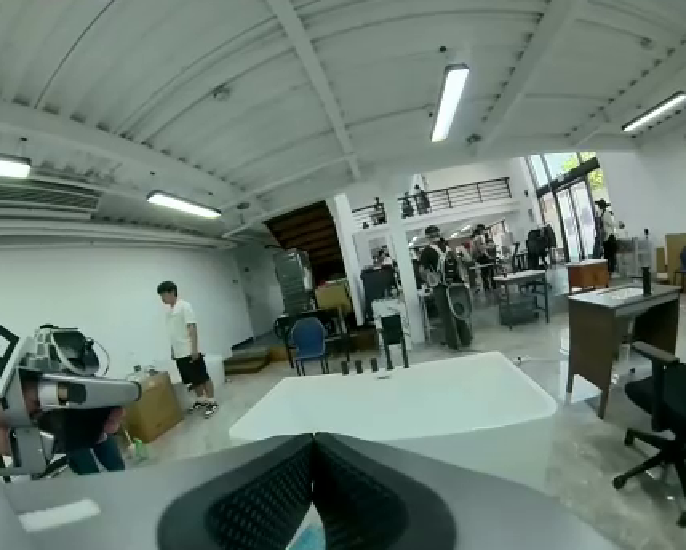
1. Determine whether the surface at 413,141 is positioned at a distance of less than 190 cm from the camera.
No
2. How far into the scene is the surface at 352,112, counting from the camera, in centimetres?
Approximately 239.4 cm
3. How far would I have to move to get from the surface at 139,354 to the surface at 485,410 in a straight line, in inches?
Approximately 152.9 in
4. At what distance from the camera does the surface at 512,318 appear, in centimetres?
Approximately 328.0 cm
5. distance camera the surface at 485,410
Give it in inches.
Approximately 32.3 in
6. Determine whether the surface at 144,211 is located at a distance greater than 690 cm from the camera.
No
